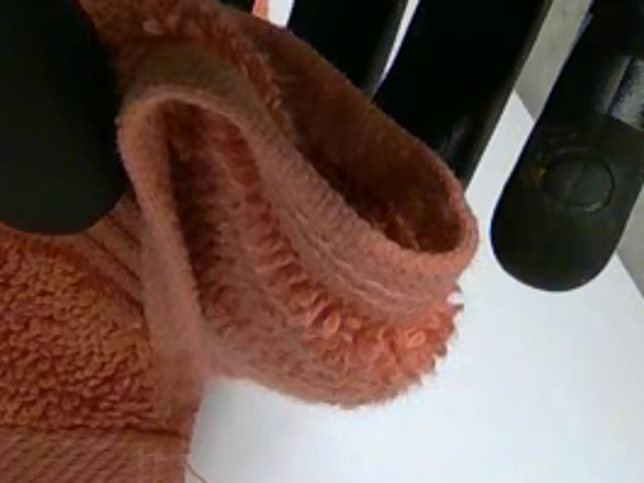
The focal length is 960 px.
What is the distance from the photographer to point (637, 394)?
560 mm

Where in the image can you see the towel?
(270,224)

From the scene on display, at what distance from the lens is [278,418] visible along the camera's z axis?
30.6 centimetres

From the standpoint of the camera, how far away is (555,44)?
2.216 ft

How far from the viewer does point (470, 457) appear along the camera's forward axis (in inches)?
14.98

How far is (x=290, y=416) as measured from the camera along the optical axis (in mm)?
312

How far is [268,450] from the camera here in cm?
29.5

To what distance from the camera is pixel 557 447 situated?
44.3cm
